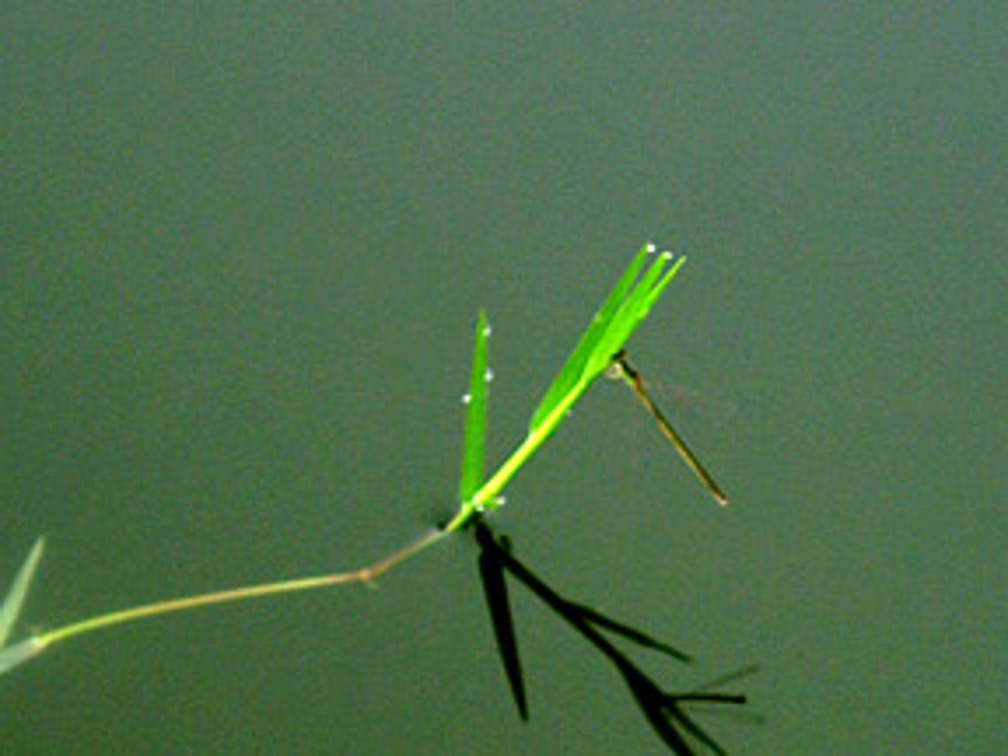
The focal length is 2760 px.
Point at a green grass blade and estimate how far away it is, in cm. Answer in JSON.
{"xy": [474, 414], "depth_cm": 42.3}
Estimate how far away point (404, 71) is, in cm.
45.1
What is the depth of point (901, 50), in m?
0.457
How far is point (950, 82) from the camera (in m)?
0.456
